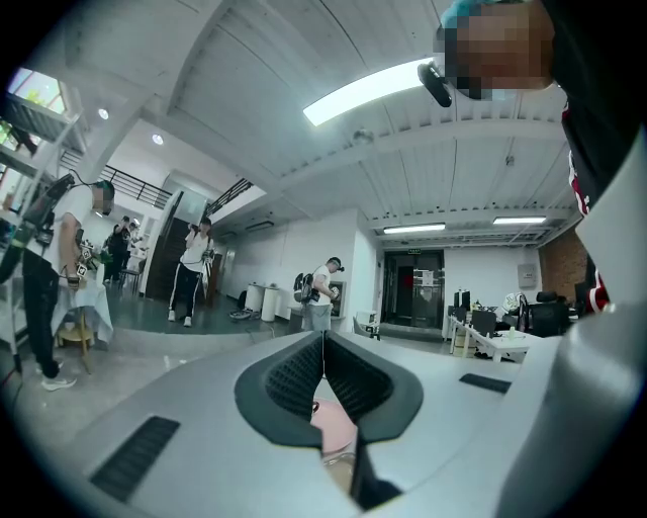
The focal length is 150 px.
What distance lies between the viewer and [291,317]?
292.3cm

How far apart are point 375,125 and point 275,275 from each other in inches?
157.52

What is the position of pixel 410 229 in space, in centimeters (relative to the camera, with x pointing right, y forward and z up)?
(186.3, 301.8, 63.3)

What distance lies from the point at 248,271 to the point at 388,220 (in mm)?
4823

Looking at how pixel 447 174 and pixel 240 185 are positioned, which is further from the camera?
pixel 240 185

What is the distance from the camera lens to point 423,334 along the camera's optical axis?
4.245 m

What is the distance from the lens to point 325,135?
173.3 centimetres

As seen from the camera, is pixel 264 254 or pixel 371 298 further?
pixel 264 254

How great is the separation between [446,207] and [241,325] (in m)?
4.942

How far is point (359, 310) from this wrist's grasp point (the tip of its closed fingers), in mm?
3431

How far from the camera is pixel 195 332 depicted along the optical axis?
5.576 ft

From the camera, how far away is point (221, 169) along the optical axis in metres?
4.835

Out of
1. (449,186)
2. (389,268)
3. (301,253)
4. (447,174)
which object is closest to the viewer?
(447,174)

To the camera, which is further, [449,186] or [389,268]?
[389,268]

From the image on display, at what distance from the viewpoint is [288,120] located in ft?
5.055

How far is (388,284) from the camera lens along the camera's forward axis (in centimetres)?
543.6

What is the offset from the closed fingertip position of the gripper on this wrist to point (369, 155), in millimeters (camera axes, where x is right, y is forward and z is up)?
(577, 1617, 1392)

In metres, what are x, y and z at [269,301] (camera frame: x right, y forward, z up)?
(-1.279, 3.395, -1.015)

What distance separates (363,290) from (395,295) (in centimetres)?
257.2

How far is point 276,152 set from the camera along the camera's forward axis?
206.7 centimetres

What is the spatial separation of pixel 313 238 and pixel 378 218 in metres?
1.753

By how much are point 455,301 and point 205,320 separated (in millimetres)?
6151

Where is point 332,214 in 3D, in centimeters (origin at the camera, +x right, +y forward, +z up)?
(19.0, 364.6, 106.1)

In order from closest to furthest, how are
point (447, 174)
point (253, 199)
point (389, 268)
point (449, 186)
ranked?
point (447, 174)
point (449, 186)
point (253, 199)
point (389, 268)

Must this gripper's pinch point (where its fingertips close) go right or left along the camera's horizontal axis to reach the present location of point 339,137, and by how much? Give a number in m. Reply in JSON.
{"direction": "right", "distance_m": 0.192}

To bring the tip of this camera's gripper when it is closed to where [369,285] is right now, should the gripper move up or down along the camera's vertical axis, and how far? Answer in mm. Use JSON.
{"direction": "down", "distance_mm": 658}

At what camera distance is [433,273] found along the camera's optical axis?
15.417 ft
